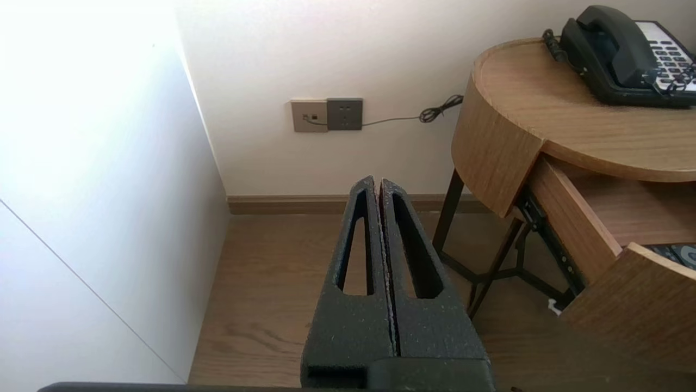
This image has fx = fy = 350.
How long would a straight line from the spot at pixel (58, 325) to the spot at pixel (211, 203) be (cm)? 55.2
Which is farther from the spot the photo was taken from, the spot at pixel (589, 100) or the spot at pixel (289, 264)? spot at pixel (289, 264)
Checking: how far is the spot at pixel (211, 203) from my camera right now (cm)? 98.4
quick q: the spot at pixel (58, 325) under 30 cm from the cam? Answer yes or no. no
